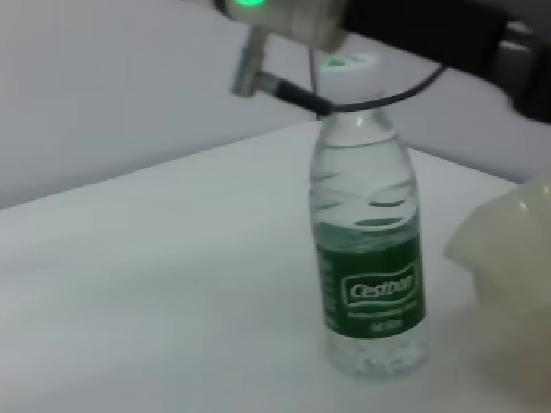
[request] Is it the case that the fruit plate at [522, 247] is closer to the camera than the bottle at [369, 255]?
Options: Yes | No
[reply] No
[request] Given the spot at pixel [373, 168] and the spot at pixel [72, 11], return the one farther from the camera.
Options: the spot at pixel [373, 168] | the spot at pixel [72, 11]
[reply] the spot at pixel [72, 11]
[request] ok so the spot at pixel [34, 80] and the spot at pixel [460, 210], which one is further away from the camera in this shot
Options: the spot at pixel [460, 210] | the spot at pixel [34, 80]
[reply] the spot at pixel [34, 80]
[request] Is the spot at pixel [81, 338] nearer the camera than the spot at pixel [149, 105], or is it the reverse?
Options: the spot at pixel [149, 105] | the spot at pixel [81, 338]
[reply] the spot at pixel [81, 338]
